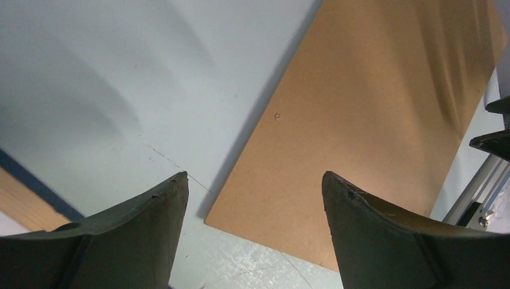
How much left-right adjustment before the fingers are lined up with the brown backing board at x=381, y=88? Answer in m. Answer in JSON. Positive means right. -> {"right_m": 0.131}
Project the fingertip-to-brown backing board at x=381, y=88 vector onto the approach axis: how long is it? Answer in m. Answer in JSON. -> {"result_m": 0.135}
